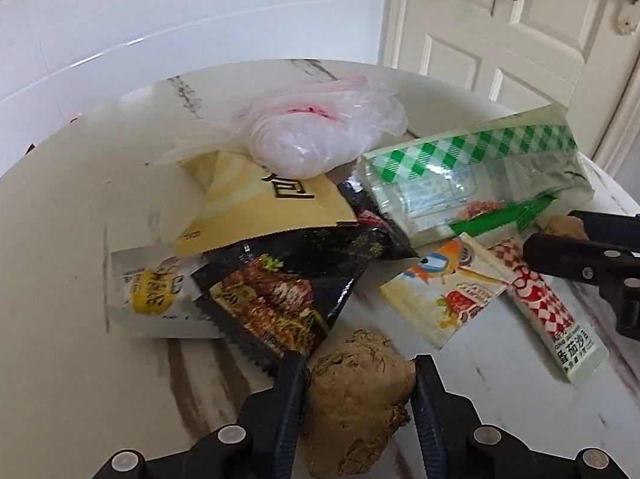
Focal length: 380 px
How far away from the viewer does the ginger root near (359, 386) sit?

Approx. 4.0 inches

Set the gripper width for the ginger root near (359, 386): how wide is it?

Approx. 1.2 inches

